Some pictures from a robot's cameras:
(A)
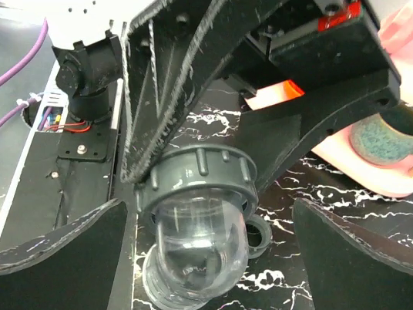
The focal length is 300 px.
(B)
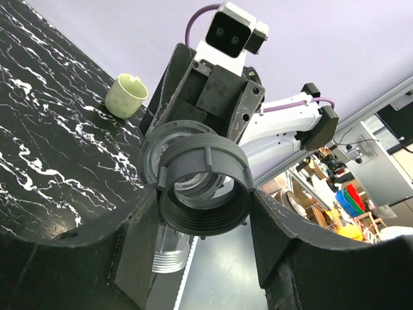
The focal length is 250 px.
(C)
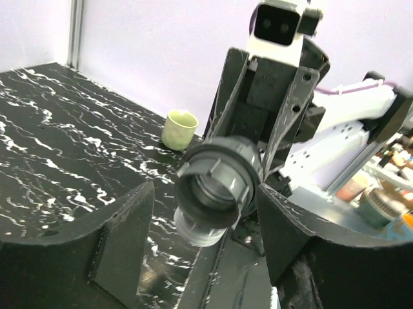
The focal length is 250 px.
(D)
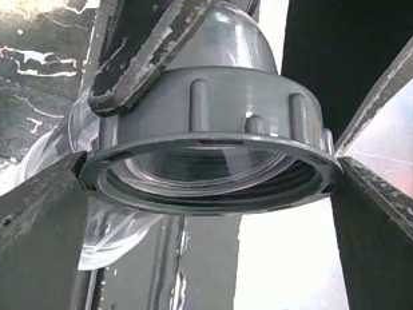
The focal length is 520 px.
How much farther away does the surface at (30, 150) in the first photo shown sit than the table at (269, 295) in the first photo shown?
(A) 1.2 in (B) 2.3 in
(B) 2.3 in
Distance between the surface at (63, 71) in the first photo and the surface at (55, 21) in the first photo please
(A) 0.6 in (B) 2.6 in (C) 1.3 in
(B) 2.6 in
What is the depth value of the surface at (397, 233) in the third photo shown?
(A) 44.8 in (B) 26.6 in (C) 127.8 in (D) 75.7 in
(B) 26.6 in
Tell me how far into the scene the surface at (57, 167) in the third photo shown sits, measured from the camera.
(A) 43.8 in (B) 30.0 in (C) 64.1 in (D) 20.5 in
(D) 20.5 in
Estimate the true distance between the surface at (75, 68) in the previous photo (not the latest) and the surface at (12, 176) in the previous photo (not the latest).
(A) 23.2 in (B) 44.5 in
(A) 23.2 in
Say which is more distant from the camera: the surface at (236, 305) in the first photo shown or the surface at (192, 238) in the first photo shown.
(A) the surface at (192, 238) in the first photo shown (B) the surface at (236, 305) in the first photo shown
(B) the surface at (236, 305) in the first photo shown
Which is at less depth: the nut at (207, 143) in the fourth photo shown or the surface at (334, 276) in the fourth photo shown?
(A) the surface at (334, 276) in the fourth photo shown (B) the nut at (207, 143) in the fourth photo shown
(B) the nut at (207, 143) in the fourth photo shown
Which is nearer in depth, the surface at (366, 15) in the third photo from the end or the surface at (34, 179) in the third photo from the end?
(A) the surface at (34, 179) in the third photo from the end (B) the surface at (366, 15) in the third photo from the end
(A) the surface at (34, 179) in the third photo from the end
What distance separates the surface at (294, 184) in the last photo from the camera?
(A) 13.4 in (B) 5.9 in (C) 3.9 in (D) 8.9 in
(B) 5.9 in
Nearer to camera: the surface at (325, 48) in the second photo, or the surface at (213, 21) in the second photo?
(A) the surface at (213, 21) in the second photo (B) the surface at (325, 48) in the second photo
(A) the surface at (213, 21) in the second photo
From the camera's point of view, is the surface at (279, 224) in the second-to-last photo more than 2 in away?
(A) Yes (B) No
(A) Yes
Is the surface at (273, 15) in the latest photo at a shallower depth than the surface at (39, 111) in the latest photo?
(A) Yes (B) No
(B) No
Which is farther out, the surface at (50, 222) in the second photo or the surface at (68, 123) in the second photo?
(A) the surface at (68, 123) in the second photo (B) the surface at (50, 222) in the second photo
(A) the surface at (68, 123) in the second photo
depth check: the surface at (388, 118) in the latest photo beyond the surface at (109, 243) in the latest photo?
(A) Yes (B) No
(A) Yes
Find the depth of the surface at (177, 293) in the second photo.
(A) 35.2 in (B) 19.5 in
(B) 19.5 in
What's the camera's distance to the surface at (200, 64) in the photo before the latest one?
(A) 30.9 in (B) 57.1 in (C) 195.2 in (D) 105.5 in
(A) 30.9 in
